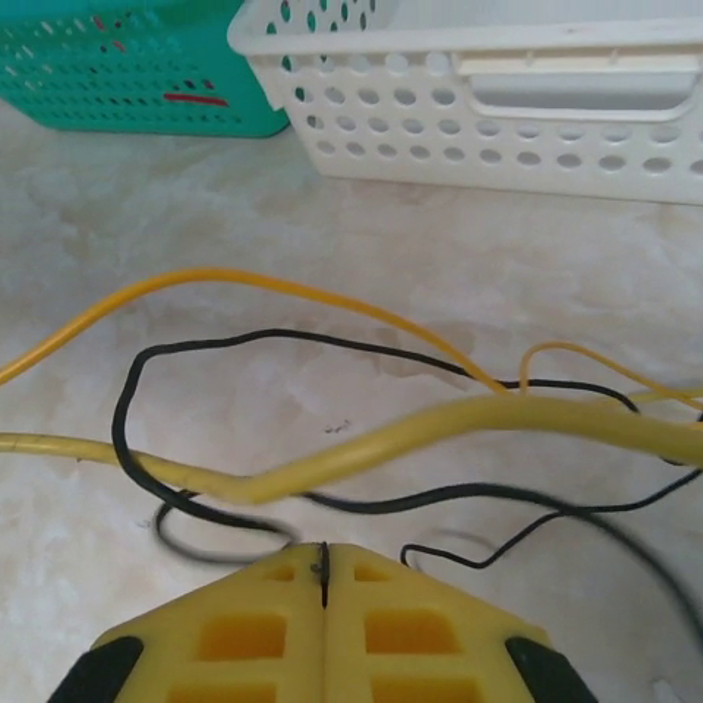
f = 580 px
<question>Gripper needs to face the teal basket at pixel (91, 65). What's the shift across and up/down?
(1) left by 0.114 metres, up by 0.080 metres
(2) left by 0.114 metres, down by 0.080 metres
(3) right by 0.114 metres, down by 0.080 metres
(4) right by 0.114 metres, up by 0.080 metres</question>
<answer>1</answer>
<question>In the left-right direction, how far is the white basket at pixel (582, 116) from the fingers?
(1) left by 0.087 metres
(2) right by 0.087 metres</question>
<answer>2</answer>
<question>Depth reading at the white basket at pixel (582, 116)?
(1) 0.417 metres
(2) 0.906 metres
(3) 0.192 metres</question>
<answer>3</answer>
<question>How far forward along the tool axis does the teal basket at pixel (91, 65) sit relative to the gripper's fingertips?
(1) 0.124 metres
(2) 0.175 metres
(3) 0.246 metres</question>
<answer>3</answer>
<question>The white basket at pixel (582, 116): how far above or below the gripper axis, as the wrist camera sees it?
(1) up by 0.062 metres
(2) down by 0.062 metres</question>
<answer>1</answer>
